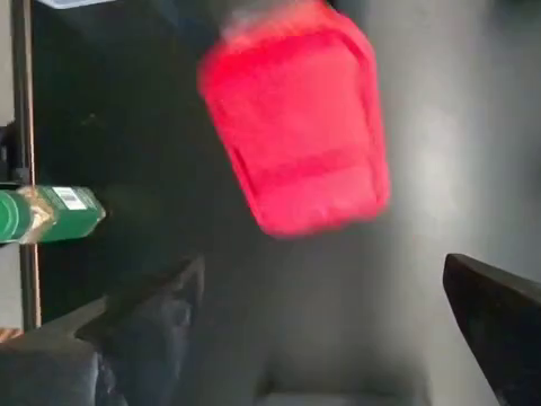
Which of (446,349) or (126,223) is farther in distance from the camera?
(126,223)

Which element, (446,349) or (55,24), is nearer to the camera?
(446,349)

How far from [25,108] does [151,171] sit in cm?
18.4

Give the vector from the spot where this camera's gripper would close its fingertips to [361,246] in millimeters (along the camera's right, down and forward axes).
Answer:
(71, 23, 242)

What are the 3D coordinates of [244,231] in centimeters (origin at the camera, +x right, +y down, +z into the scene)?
(-2.6, 3.0, 38.0)

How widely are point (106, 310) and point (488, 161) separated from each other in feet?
1.14

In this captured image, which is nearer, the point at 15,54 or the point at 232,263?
the point at 232,263

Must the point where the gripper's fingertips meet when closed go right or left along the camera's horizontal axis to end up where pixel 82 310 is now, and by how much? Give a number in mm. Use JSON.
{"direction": "left", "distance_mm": 52}

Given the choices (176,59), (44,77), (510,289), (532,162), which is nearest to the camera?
(510,289)

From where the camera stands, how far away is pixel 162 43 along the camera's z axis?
408 millimetres

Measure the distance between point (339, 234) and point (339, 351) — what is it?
0.377 feet

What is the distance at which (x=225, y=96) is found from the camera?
0.10 metres

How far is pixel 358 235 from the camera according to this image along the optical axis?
351 millimetres

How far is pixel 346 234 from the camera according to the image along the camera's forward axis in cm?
35.4

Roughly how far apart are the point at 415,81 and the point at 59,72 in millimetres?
399

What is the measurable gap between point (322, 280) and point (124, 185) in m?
0.24

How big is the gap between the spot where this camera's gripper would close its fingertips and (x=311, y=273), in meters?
0.26

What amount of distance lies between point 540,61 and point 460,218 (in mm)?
157

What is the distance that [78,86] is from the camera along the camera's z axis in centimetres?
43.5

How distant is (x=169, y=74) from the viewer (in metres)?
0.41

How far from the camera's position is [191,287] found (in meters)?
0.10

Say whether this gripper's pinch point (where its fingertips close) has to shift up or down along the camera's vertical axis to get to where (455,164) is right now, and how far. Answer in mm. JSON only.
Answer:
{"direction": "up", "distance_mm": 56}

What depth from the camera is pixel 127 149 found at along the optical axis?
417mm

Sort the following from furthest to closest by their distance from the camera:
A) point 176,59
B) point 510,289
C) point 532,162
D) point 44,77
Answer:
point 44,77, point 176,59, point 532,162, point 510,289

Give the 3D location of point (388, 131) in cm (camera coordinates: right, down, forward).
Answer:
(11.4, -6.9, 34.6)

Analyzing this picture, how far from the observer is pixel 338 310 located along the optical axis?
354 millimetres

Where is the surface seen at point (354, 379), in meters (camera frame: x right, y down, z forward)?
(0.082, 0.172, 0.349)
